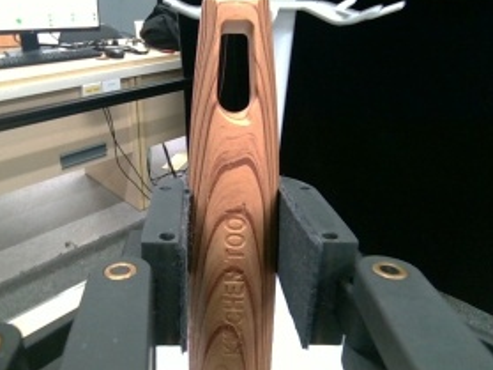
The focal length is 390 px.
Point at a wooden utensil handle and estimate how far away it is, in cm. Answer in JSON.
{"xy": [234, 147], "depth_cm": 9.5}
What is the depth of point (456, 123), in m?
0.91
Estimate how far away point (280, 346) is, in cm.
50.2
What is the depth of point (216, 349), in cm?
10.2
